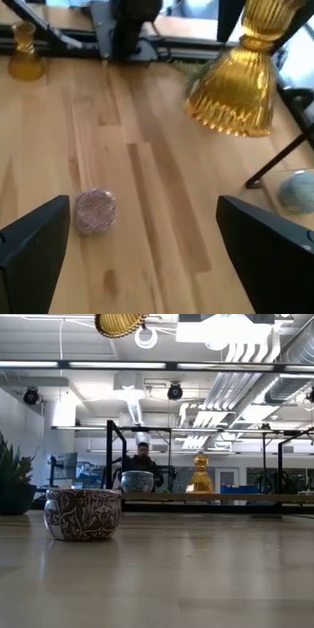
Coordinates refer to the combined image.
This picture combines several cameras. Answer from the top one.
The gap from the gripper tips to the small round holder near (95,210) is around 28.5 centimetres.
